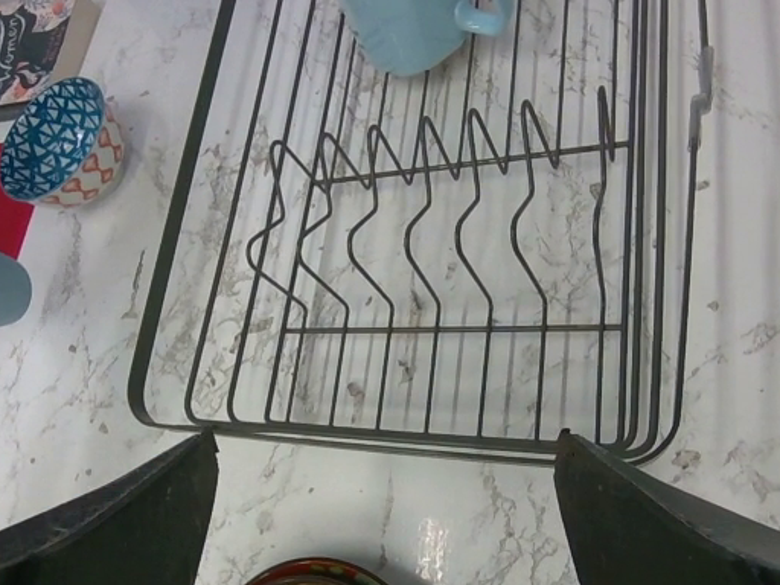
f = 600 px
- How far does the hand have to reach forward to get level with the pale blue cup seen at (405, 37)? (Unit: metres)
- ~0.321 metres
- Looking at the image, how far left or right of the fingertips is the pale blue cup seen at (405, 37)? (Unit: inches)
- 0.5 inches right
